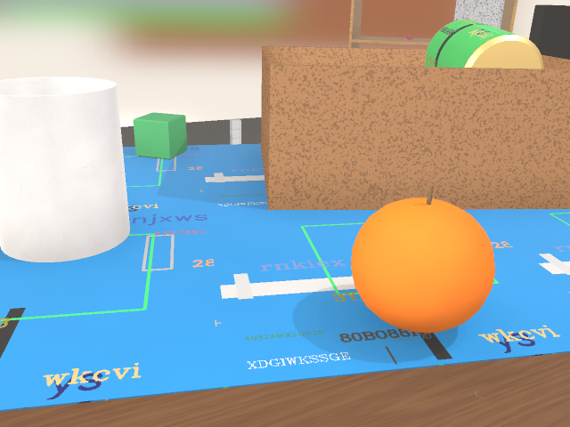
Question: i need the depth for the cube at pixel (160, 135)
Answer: about 57.4 cm

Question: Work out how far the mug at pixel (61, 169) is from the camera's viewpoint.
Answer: about 33.0 cm

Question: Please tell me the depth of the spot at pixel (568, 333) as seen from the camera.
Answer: about 28.7 cm

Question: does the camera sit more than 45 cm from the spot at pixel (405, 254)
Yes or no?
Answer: no

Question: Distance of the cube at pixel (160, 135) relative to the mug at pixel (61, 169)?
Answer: about 25.1 cm

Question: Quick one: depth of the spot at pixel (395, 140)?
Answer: about 43.3 cm

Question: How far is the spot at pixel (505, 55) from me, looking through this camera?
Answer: about 44.8 cm

